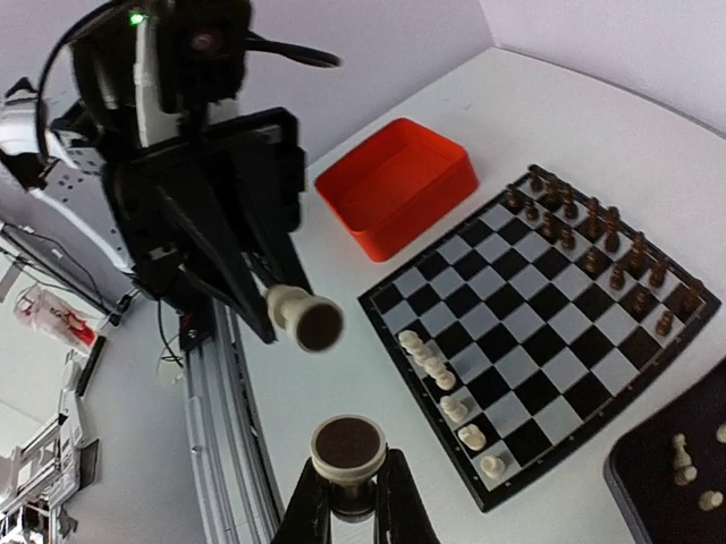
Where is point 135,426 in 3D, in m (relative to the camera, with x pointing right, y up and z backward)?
(-0.363, -0.255, -0.543)

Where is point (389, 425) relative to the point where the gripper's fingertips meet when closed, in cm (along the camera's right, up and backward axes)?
(3.5, -9.9, -27.3)

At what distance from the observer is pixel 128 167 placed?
14.7 centimetres

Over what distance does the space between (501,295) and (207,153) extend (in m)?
0.311

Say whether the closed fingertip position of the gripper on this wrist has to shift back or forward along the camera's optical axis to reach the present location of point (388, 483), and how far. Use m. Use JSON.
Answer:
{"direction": "back", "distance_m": 0.018}

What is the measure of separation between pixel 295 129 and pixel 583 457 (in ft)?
1.056

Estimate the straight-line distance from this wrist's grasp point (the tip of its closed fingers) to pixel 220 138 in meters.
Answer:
0.145

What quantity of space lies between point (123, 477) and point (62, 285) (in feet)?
1.453

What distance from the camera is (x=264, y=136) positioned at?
0.169 meters

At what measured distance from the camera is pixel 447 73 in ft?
2.468

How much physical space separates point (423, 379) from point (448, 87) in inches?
22.79

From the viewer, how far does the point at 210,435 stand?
0.454 m

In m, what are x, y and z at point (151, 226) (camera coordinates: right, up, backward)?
(-0.096, 0.022, -0.167)

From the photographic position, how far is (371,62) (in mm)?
686

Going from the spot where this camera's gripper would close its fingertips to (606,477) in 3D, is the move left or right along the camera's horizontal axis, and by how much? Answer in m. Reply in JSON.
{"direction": "right", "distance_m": 0.196}

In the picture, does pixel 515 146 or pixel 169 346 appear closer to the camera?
pixel 515 146

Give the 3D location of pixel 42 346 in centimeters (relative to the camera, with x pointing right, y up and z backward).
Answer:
(-116.9, -27.5, -112.0)

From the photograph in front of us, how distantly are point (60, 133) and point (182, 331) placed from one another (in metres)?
0.429

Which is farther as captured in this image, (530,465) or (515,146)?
(515,146)

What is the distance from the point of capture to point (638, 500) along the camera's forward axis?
200 mm

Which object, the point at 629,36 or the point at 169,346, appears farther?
the point at 169,346

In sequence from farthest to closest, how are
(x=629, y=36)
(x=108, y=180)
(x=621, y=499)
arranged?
(x=629, y=36) > (x=621, y=499) > (x=108, y=180)

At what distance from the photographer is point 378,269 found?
499 mm

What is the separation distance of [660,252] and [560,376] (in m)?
0.165

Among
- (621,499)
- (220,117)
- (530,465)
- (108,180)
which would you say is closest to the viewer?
(108,180)

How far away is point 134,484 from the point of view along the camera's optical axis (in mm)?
469

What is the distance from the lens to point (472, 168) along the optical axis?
1.560 ft
